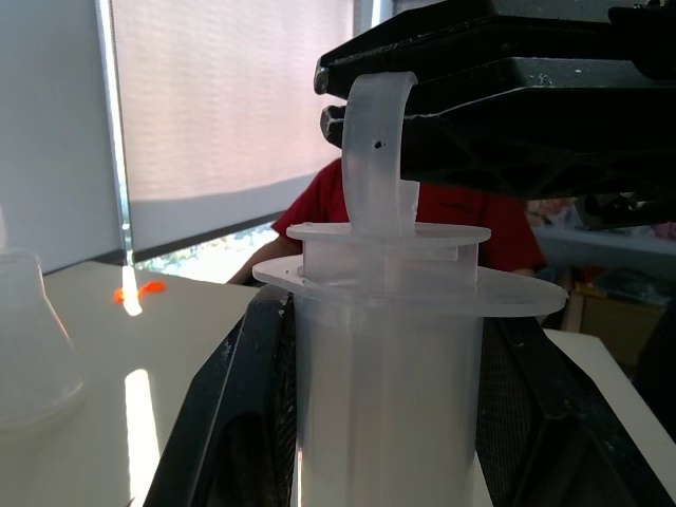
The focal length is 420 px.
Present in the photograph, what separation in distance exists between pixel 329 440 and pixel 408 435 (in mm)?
16

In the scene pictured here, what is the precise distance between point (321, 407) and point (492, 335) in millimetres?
35

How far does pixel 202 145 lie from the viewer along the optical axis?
1132 millimetres

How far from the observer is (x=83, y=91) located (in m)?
0.834

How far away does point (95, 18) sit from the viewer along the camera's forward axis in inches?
32.46

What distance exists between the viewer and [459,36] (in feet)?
0.250

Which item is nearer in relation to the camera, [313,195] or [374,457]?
[374,457]

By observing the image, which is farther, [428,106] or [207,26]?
[207,26]

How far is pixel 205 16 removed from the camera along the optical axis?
1.030 meters

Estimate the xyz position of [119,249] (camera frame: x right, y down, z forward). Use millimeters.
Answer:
(-519, -14, 980)

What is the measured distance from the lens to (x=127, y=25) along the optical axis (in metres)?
0.872

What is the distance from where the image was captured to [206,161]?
116.3 centimetres

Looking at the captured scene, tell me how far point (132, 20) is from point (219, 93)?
0.944 ft

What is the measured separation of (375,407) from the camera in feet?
0.253

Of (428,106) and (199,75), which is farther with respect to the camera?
(199,75)

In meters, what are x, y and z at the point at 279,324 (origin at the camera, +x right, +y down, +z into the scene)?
(-0.011, 0.012, 0.075)

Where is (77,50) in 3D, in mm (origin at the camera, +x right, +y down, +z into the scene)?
(-514, -407, 806)

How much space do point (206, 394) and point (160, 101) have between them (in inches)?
42.50

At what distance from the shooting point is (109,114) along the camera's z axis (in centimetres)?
89.0

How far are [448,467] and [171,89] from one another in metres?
1.111
